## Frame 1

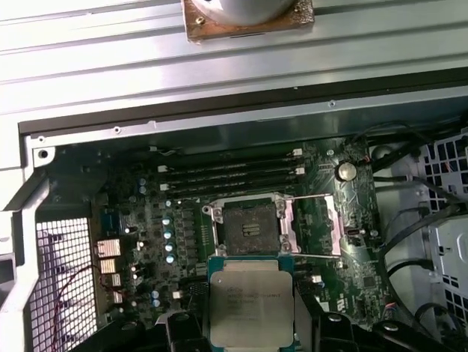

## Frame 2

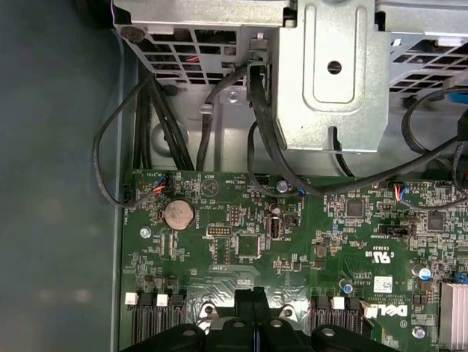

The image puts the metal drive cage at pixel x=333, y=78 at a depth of 12.7cm.
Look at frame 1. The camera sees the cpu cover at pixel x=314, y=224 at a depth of 32.8cm.
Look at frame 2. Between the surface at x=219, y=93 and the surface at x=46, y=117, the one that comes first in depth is the surface at x=46, y=117.
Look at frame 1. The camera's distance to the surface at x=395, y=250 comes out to 33.8cm.
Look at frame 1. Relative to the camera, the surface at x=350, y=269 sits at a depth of 32.4cm.
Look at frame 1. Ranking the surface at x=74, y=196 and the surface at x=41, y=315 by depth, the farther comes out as the surface at x=74, y=196.
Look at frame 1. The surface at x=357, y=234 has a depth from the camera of 31.7cm.
